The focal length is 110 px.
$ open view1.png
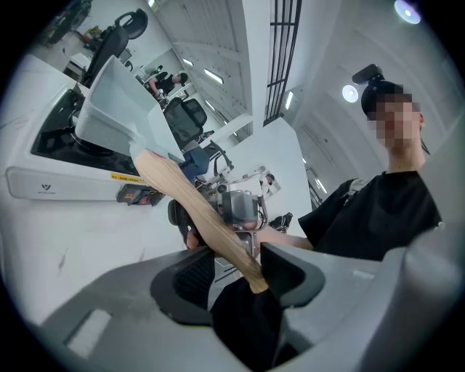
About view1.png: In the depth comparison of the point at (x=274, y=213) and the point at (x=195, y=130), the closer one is the point at (x=195, y=130).
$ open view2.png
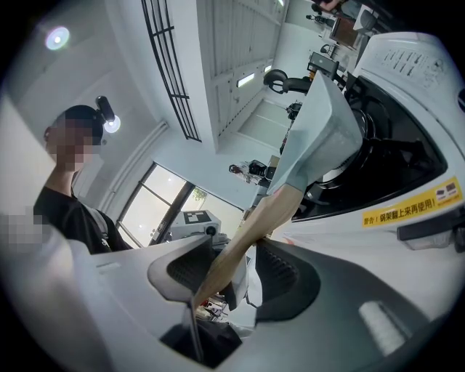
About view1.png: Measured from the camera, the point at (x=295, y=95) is 3.47 m away.
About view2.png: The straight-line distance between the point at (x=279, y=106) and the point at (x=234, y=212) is 5.09 m.
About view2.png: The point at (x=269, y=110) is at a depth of 4.25 m.
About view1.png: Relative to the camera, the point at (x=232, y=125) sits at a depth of 2.75 m.
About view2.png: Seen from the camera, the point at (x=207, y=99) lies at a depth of 1.74 m.
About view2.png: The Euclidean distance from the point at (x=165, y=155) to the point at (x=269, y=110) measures 4.63 m.
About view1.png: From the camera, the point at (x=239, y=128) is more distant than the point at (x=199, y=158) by 1.37 m.
